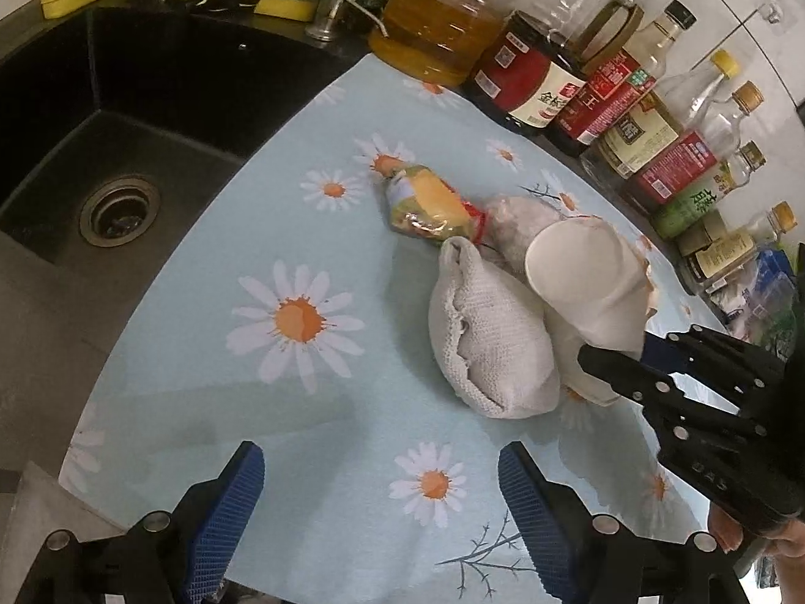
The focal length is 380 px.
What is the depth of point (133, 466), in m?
0.13
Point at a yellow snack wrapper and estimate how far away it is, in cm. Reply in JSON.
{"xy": [426, 205], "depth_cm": 20.8}
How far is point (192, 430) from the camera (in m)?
0.14
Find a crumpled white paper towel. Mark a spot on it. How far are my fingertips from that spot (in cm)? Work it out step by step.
Where the fingertips would meet: at (383, 449), depth ~ 13.1 cm
Crumpled white paper towel: at (490, 346), depth ~ 16.4 cm
Ahead = object depth - fingertip depth = 16.4 - 13.1 = 3.3 cm
Right of the fingertips ~ 4.7 cm
Down from the fingertips ~ -3.7 cm
Total distance = sqrt(ahead**2 + right**2 + down**2) = sqrt(3.3**2 + 4.7**2 + (-3.7)**2) = 6.8 cm
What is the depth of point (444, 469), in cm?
18.0
